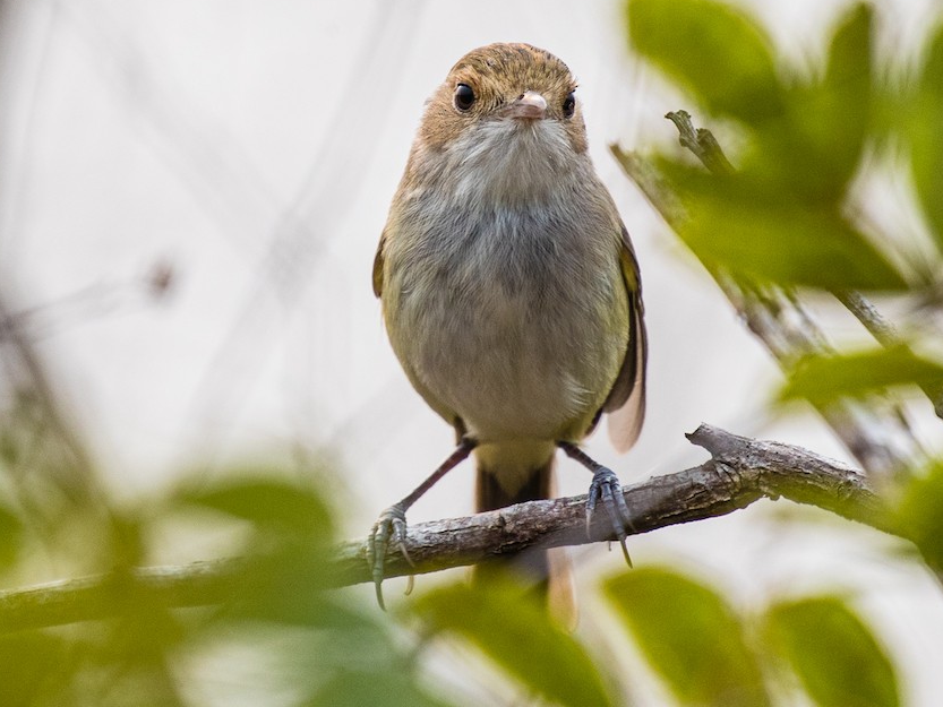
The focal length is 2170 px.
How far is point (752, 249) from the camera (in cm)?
12.9
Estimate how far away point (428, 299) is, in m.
0.290
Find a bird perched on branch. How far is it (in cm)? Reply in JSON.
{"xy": [512, 287], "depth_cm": 28.6}
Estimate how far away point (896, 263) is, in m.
0.126
